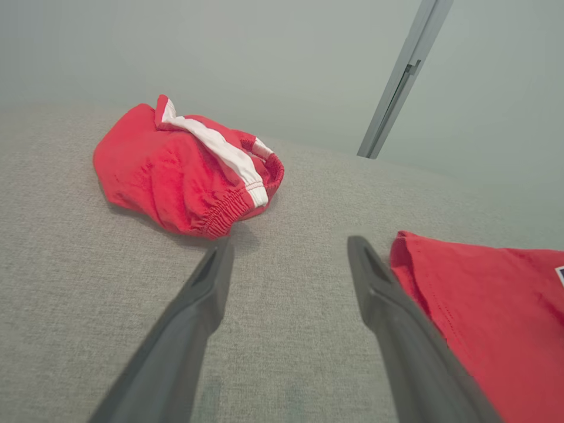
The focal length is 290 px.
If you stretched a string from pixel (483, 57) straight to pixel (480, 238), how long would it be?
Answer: Roughly 57.2 cm.
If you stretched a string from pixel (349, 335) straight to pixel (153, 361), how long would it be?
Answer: Roughly 16.5 cm.
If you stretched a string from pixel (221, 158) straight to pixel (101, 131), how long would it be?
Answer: Roughly 21.8 cm.
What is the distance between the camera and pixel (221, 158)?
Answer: Roughly 22.5 cm.
